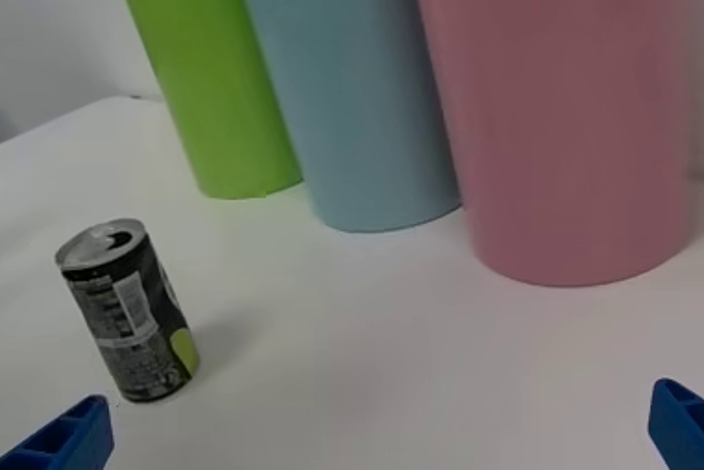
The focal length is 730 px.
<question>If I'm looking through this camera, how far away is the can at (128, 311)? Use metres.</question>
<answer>0.412 m</answer>
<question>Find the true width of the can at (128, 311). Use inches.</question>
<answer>2.1 in</answer>
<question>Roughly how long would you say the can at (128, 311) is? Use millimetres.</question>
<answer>113 mm</answer>
